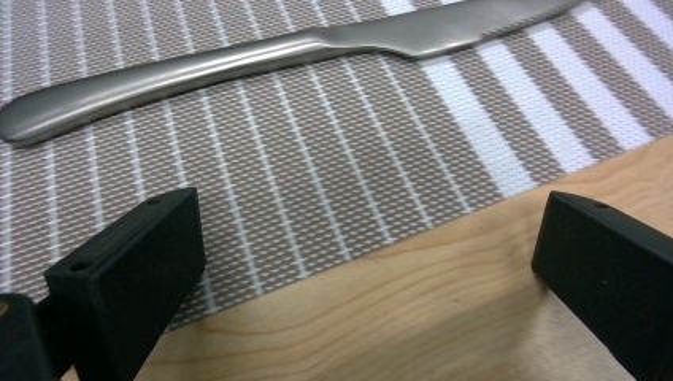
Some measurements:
Question: Depth of the grey-and-white striped woven placemat at pixel (318, 159) from the viewer?
Answer: ~0.111 m

Question: Is the surface at (307, 197) further back in the scene than the surface at (478, 35)?
Answer: no

Question: Kindly provide the distance between the plain silver metal table knife at pixel (262, 54) and the surface at (354, 338).
Answer: ~0.097 m

Question: Guess how far the surface at (330, 111) is from the lens.
Answer: ~0.119 m

Question: For this image, is the camera closer to the plain silver metal table knife at pixel (262, 54) or not, when compared with the surface at (237, 254)?
Answer: no

Question: Estimate the distance between the camera and the surface at (354, 338).
Answer: ~0.090 m

